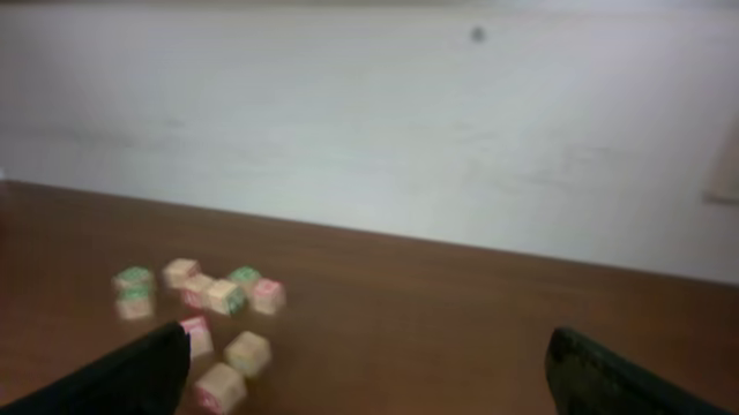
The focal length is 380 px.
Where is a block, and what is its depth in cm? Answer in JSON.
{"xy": [247, 352], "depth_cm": 39.4}
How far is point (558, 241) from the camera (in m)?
0.613
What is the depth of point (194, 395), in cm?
37.8
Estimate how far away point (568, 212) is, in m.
0.588
